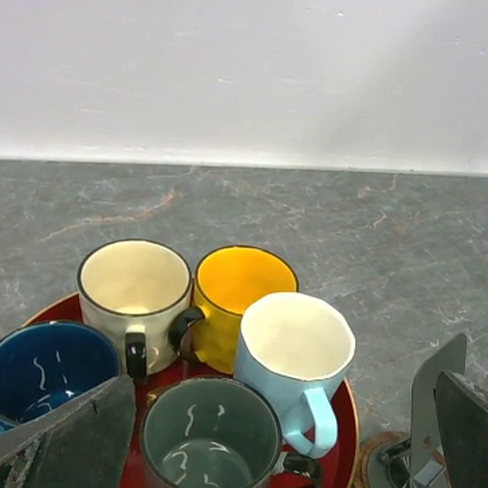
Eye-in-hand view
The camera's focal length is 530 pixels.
**Question:** Tell me the sideways offset of the phone stand at [400, 487] relative to the end effector. A rough figure will do.
**Answer:** 0.09 m to the right.

**Question:** Is the white cup at [132, 279] less than 0.7 m from where the fingers end? Yes or no?
**Answer:** Yes.

**Question:** Suppose you drive the end effector forward by 0.035 m. Would you still come up short of the phone stand at [400, 487]? Yes or no?
**Answer:** Yes.

